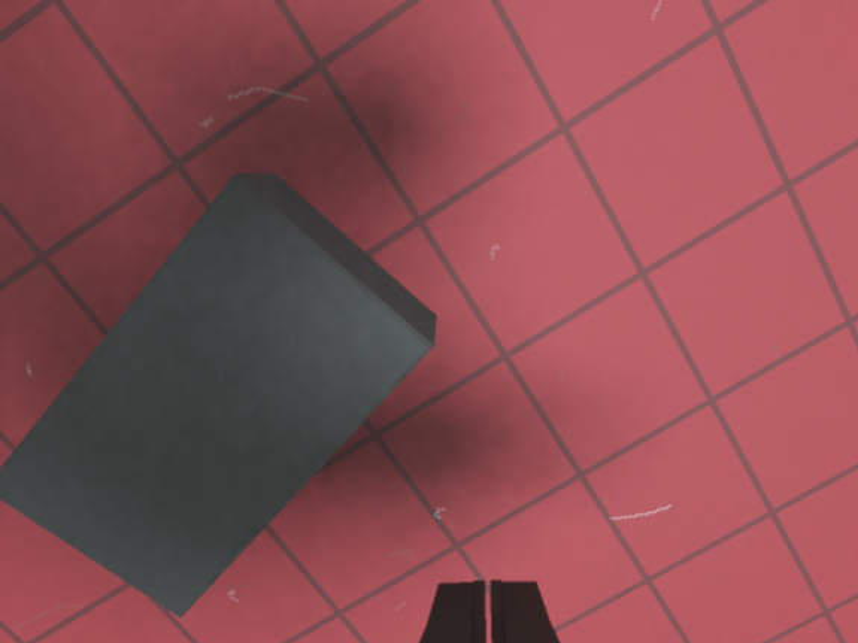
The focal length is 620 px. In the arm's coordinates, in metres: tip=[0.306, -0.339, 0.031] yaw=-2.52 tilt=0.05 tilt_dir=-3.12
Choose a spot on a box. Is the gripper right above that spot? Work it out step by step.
Box: at (218, 393)
Where the gripper would land: (473, 444)
Error right in the picture ~ -0.043 m
Error up in the picture ~ 0.023 m
Picture right, in the arm's axes = (cos(yaw), sin(yaw)) = (cos(-2.52), sin(-2.52)) = (-0.813, -0.582)
Picture up, in the arm's axes = (-sin(yaw), cos(yaw)) = (0.582, -0.813)
Move = error right * picture right + error up * picture up = -0.043 * (-0.813, -0.582) + 0.023 * (0.582, -0.813) = (0.048, 0.006) m
Goal = tip + move = (0.306, -0.339) + (0.048, 0.006) = (0.354, -0.333) m
Distance to move = sqrt(0.048**2 + 0.006**2) = 0.048 m
Lined up (within 0.02 m)? 0.048 >= 0.02, so no
